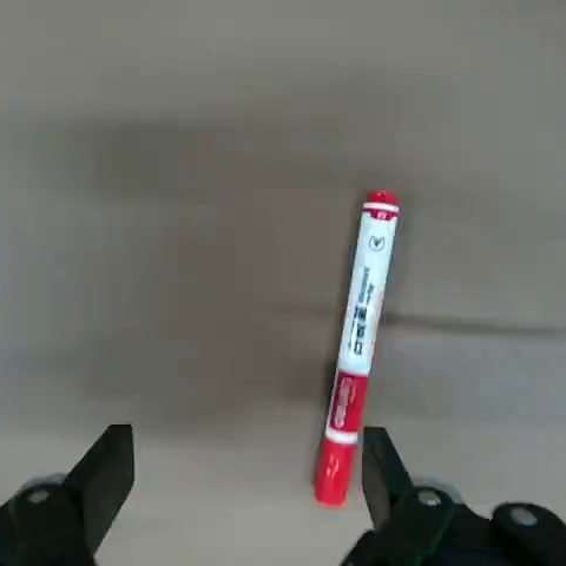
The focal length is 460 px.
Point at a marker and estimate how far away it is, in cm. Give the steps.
Pixel: (381, 211)
Opposite edges: (329, 505), (384, 191)
Span in pixels = √((384 - 329)² + (505 - 191)²) = 319 px
Physical span ≈ 14.3 cm
Depth = focal length · physical span / span in pixels = 460 · 14.3 / 319 = 20.6 cm
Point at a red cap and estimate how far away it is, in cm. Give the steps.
Pixel: (336, 459)
Opposite edges: (317, 469), (349, 476)
Span in pixels = √((349 - 317)² + (476 - 469)²) = 33 px
Physical span ≈ 1.5 cm
Depth = focal length · physical span / span in pixels = 460 · 1.5 / 33 = 20.9 cm
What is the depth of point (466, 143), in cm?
20.9
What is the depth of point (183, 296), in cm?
21.1
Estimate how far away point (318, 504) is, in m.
0.219
